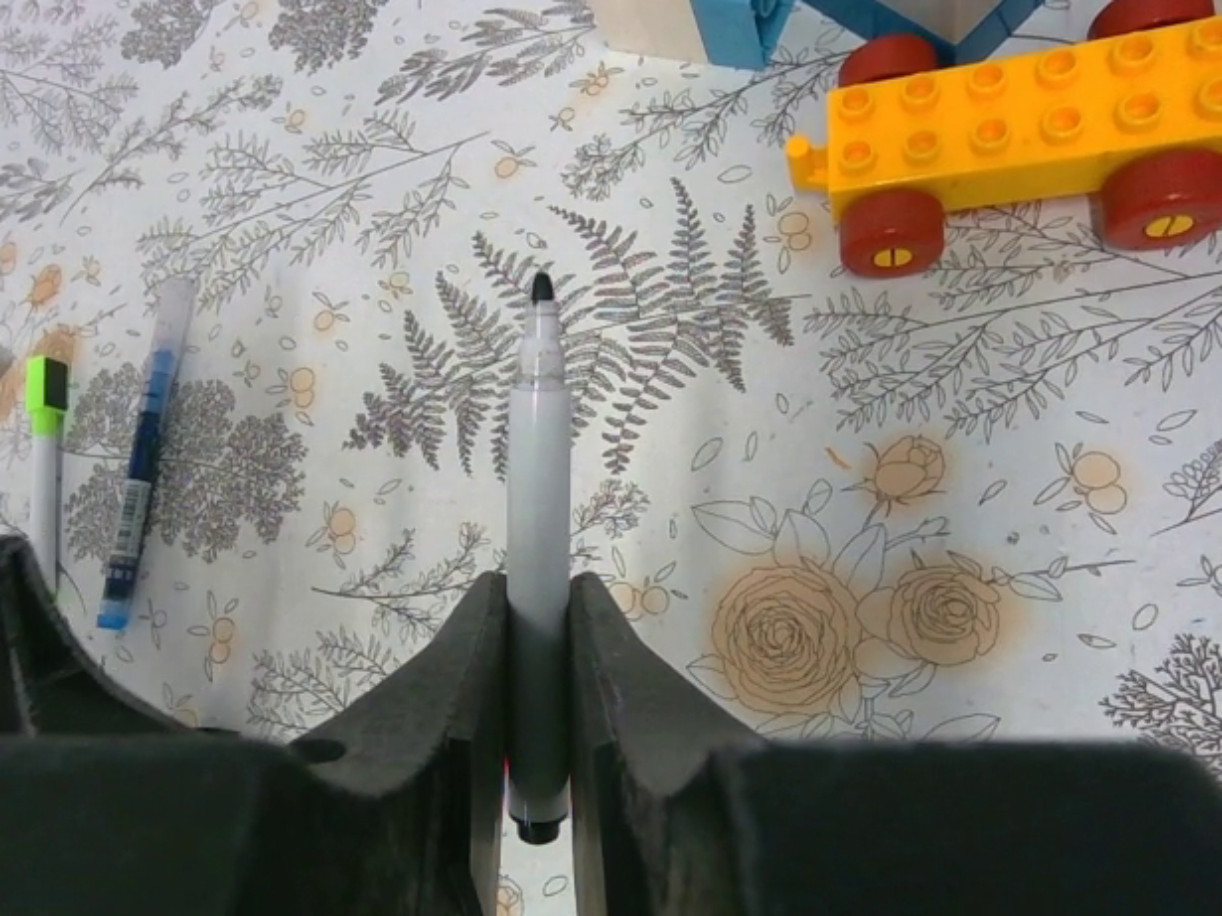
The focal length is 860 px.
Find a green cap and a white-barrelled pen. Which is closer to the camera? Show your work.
Green cap: at (46, 372), depth ≈ 36.3 cm
White-barrelled pen: at (537, 442), depth ≈ 12.1 cm
Compare the depths: 12.1 < 36.3
Closer to the camera: white-barrelled pen
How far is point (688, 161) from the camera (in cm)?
28.1
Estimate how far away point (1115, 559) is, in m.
0.211
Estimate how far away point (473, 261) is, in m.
0.305
